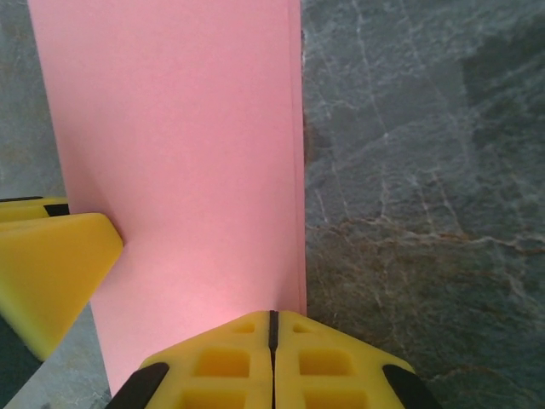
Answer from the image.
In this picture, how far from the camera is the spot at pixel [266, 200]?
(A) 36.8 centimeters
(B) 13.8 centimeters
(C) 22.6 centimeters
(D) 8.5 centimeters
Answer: D
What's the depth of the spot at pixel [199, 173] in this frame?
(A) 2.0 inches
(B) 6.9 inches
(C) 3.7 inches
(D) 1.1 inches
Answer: C
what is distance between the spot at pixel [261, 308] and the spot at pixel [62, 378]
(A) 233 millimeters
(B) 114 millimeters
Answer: A
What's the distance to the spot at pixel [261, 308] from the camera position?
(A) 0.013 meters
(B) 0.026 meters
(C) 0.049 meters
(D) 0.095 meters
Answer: D
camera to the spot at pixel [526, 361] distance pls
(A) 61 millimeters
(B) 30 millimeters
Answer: A
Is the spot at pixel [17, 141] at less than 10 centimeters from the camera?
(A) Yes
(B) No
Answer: B
